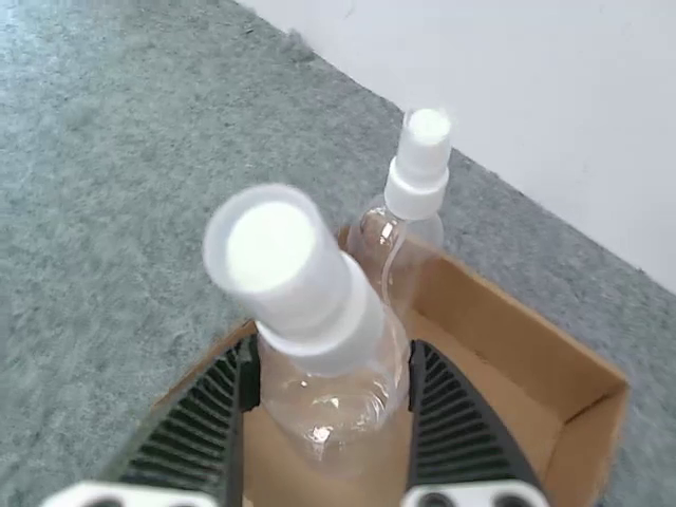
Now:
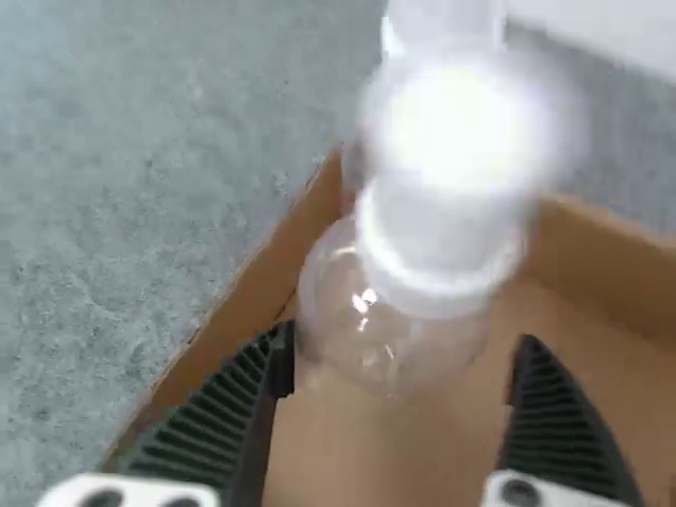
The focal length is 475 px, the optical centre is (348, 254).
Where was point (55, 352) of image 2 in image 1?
[115, 325]
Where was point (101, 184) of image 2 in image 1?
[168, 215]
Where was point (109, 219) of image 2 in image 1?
[170, 241]
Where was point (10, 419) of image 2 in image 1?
[74, 367]
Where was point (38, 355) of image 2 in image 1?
[103, 325]
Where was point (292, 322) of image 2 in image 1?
moved
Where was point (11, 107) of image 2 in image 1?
[106, 143]
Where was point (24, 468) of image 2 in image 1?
[80, 403]
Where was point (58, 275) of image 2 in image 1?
[127, 273]
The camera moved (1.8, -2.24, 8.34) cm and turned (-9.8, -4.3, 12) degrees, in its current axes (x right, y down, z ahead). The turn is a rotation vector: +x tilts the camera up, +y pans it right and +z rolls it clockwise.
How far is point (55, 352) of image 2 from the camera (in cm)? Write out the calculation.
Match in image 1: (115, 325)
Lens distortion: small
Without the rotation = (115, 325) rotated by (9.8, 4.3, -12) degrees = (172, 284)
Shift in x = 172 − 55 = 117 px
Pixels from centre = 172 − 348 = -176 px
Depth = (focal length × move right − pixels from centre × move ahead) ÷ shift = (475 × 1.8 − (-176) × 8.34) ÷ 117 = (855 − (-1467.84)) ÷ 117 = 2322.84 ÷ 117 = 19.9 cm
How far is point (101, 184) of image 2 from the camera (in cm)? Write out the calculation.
Match in image 1: (168, 215)
Lens distortion: small
Without the rotation = (168, 215) rotated by (9.8, 4.3, -12) degrees = (192, 169)
Shift in x = 192 − 101 = 91 px
Pixels from centre = 192 − 348 = -156 px
Depth = (focal length × move right − pixels from centre × move ahead) ÷ shift = (475 × 1.8 − (-156) × 8.34) ÷ 91 = (855 − (-1301.04)) ÷ 91 = 2156.04 ÷ 91 = 23.7 cm
